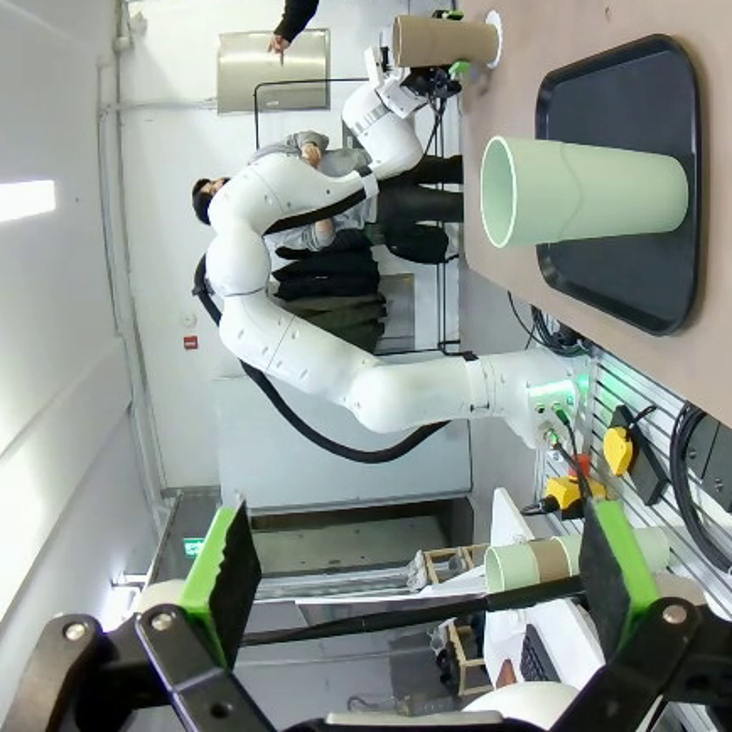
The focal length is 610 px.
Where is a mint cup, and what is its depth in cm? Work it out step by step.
Pixel: (584, 194)
Opposite edges: (586, 145), (586, 240)
Apparent size = 240 - 145 = 95 px
Physical size ≈ 7.4 cm
Distance = focal length * physical size / apparent size = 610 * 7.4 / 95 = 47.5 cm
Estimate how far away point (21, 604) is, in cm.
251.3
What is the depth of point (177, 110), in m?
4.326
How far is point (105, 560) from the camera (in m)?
3.698
